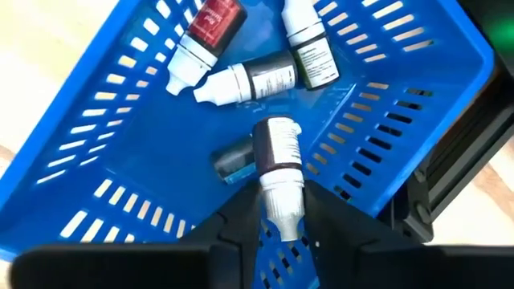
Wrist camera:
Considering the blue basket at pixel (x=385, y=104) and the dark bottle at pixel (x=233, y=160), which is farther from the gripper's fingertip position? the blue basket
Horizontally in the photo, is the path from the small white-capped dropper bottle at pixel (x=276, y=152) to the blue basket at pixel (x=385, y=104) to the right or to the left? right
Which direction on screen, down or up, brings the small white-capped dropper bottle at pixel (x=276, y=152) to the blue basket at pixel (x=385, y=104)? up
